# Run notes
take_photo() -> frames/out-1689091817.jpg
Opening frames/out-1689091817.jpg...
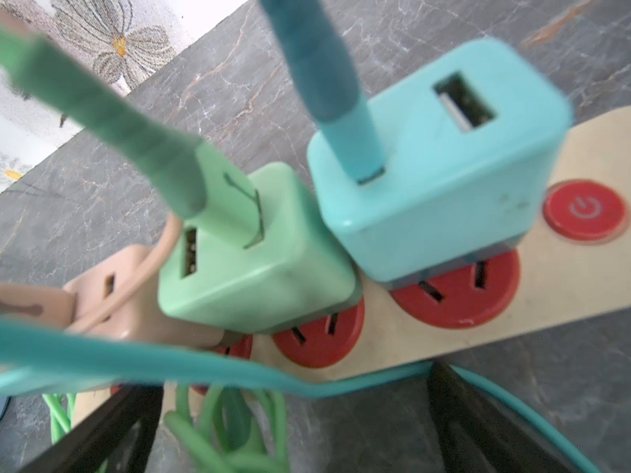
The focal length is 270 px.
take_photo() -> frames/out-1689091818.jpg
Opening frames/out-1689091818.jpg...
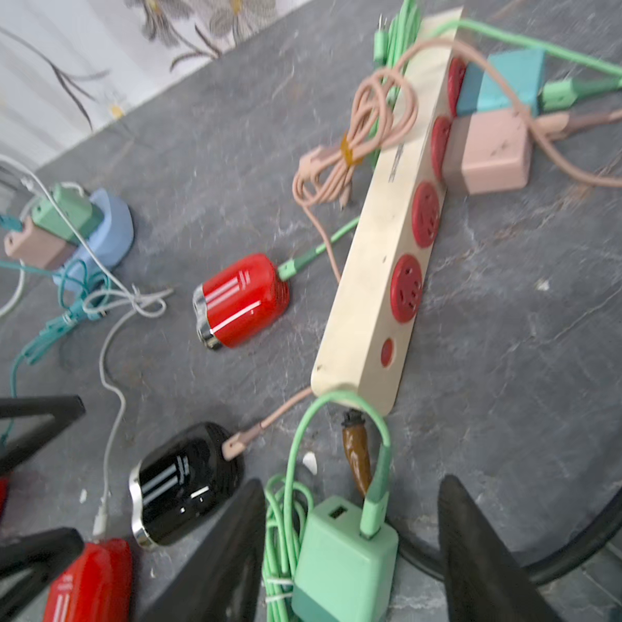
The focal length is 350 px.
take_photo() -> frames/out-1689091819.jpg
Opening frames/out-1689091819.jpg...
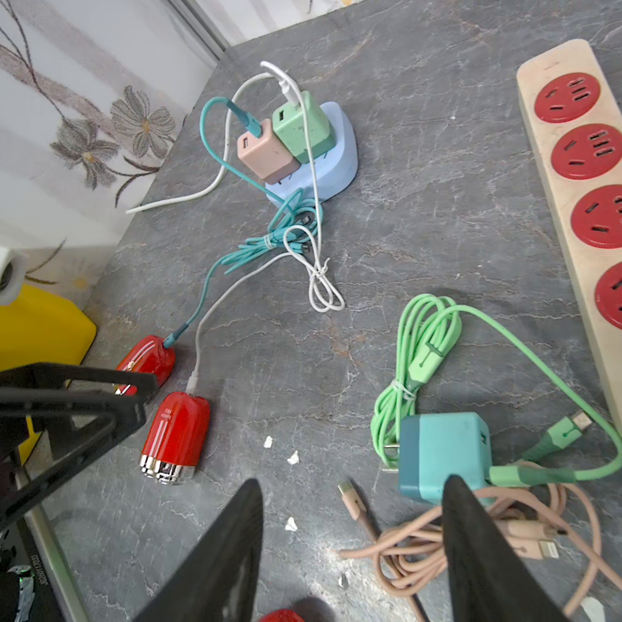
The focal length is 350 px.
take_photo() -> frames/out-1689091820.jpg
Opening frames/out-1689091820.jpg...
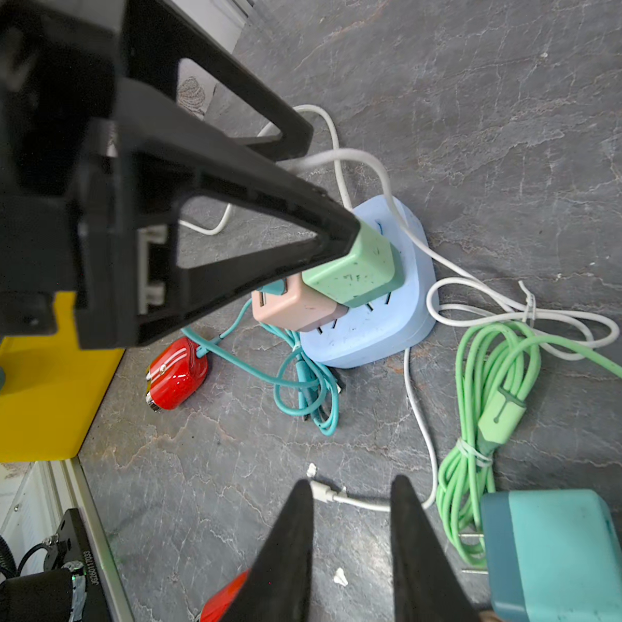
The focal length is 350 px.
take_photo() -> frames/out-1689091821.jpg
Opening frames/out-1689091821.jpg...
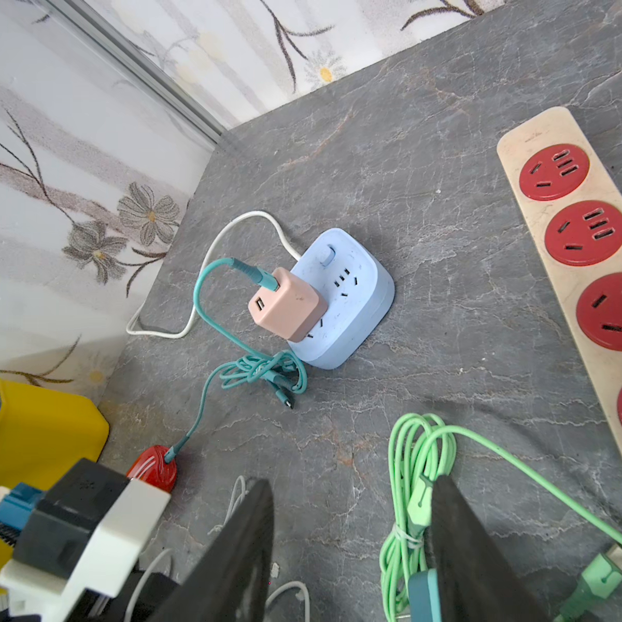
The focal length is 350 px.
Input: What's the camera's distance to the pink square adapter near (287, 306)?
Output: approximately 10.1 inches
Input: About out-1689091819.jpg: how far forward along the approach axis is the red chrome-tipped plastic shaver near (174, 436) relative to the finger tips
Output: approximately 6.2 inches
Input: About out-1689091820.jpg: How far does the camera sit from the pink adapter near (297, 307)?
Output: approximately 7.8 inches
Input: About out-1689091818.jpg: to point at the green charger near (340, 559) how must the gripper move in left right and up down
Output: 0.1 inches to the left, 3.0 inches down
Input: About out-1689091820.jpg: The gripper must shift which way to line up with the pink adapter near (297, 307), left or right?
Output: left
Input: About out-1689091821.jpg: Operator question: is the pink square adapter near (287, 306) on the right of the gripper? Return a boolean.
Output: false
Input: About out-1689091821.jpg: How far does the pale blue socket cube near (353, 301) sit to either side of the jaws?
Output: 0.2 inches to the right
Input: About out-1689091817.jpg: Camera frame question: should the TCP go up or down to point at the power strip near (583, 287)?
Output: up
